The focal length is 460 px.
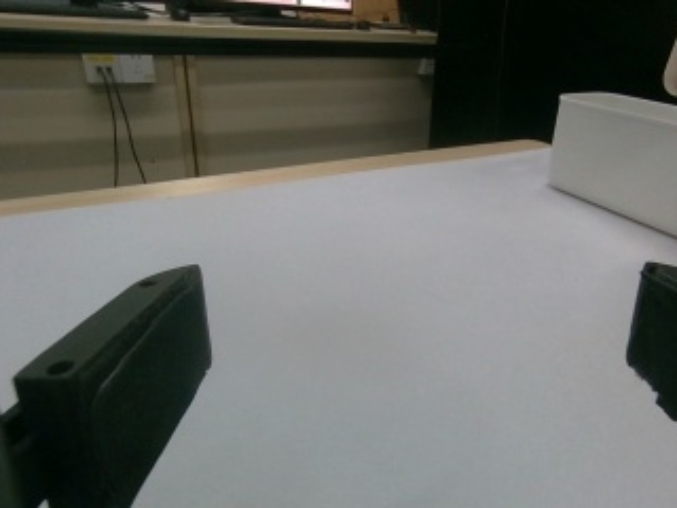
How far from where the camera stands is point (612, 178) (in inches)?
16.29

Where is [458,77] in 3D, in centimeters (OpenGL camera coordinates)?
(37.8, 55.8, -141.9)

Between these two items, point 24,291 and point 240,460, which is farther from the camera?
point 24,291

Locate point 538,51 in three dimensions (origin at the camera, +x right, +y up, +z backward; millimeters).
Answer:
(592, 599, -1310)

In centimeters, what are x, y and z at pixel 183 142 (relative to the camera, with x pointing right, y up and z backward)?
(-48.4, 34.8, -146.9)

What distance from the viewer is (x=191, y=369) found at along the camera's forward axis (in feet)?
0.287

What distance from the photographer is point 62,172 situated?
1331mm

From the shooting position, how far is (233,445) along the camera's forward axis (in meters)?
0.191

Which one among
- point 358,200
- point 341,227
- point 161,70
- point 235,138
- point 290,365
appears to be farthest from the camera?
point 235,138

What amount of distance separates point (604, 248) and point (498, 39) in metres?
1.287

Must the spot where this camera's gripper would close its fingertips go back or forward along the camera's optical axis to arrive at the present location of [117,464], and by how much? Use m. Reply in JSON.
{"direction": "back", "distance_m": 0.046}

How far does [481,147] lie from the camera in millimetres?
676

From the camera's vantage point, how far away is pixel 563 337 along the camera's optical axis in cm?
25.9

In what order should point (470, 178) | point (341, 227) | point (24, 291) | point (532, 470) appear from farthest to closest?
point (470, 178), point (341, 227), point (24, 291), point (532, 470)

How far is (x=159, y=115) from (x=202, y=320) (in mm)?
1460

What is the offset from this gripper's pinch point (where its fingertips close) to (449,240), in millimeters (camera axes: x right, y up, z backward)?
(71, 18, -252)

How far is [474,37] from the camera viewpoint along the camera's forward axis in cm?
137.9

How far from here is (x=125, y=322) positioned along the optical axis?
0.073 metres

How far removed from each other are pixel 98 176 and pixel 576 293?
1.403 m

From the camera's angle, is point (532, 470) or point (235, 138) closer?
point (532, 470)

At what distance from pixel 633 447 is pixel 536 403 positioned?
0.143 feet

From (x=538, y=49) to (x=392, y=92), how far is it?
603 mm

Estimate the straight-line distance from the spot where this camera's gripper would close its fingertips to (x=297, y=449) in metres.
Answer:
0.114

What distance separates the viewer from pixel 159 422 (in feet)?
0.251

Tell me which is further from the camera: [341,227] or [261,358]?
[341,227]

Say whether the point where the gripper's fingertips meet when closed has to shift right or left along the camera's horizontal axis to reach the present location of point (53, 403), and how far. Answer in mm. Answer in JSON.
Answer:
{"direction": "left", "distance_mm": 54}

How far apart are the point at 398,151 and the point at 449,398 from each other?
178.6cm
